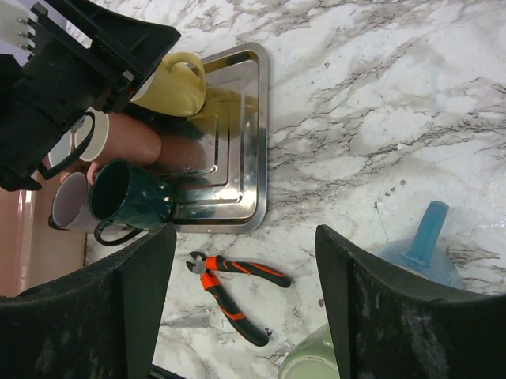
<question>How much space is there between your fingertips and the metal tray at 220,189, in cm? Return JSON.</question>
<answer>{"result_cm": 28.7}</answer>
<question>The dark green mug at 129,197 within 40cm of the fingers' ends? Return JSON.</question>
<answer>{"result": true}</answer>
